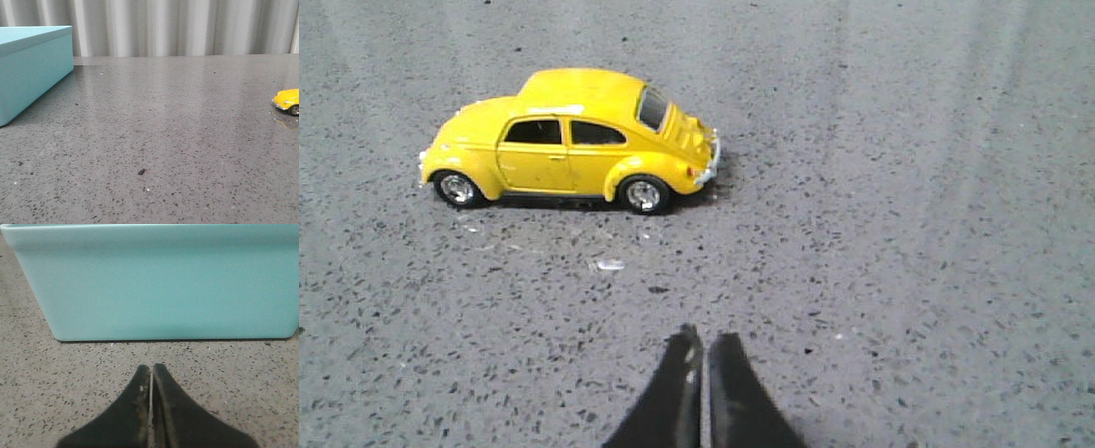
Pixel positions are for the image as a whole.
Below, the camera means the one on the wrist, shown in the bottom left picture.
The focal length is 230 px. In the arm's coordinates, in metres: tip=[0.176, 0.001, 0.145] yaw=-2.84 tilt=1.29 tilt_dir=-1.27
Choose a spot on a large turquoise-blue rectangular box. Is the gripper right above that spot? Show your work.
Large turquoise-blue rectangular box: at (158, 285)
Going straight down, the gripper lands at: (146, 437)
Offset right in the image ≈ 0.007 m
Offset up in the image ≈ 0.088 m
Image right, in the arm's axes = (cos(yaw), sin(yaw)) = (cos(-2.84), sin(-2.84)) = (-0.955, -0.297)
Image up, in the arm's axes = (-sin(yaw), cos(yaw)) = (0.297, -0.955)
Move = offset right × image right + offset up × image up = 0.007 × (-0.955, -0.297) + 0.088 × (0.297, -0.955) = (0.019, -0.086) m
New position = tip + move = (0.176, 0.001) + (0.019, -0.086) = (0.195, -0.085) m
Length of the move = √(0.019² + (-0.086)²) = 0.088 m
Lined up (within 0.02 m)? 0.088 ≥ 0.02, so no
